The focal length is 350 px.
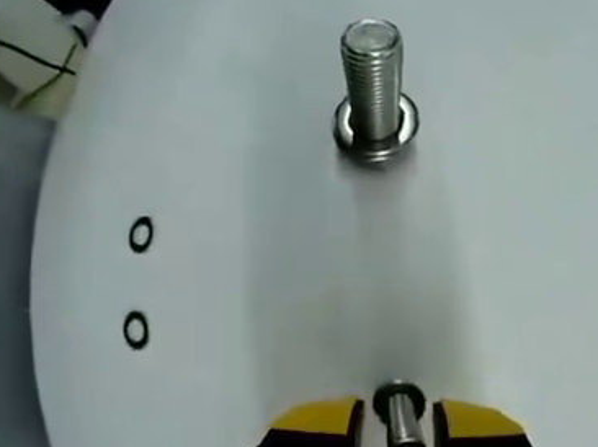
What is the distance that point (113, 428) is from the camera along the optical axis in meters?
0.148

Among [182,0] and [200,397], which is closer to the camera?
[200,397]

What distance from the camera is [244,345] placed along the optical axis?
0.466 ft

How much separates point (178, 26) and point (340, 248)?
210 mm

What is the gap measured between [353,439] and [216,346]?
0.085 metres

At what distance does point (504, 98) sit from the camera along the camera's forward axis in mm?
145

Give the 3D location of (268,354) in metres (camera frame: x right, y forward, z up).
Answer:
(-0.014, 0.138, -0.054)

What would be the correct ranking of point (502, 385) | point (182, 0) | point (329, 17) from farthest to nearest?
point (182, 0), point (329, 17), point (502, 385)

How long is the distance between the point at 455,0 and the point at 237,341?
230 millimetres

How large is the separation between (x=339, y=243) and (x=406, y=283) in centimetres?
3.2

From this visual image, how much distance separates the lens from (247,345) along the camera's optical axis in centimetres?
14.2

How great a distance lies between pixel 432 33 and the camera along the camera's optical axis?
0.547 feet

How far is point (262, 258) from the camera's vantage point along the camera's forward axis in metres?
0.151

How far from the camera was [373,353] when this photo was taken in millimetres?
128

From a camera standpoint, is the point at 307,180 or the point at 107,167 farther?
the point at 107,167

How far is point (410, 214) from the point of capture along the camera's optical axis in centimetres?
14.0

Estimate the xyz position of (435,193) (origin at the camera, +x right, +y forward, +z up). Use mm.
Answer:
(58, 140, 14)

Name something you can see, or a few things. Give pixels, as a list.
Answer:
- small bolt [402,424]
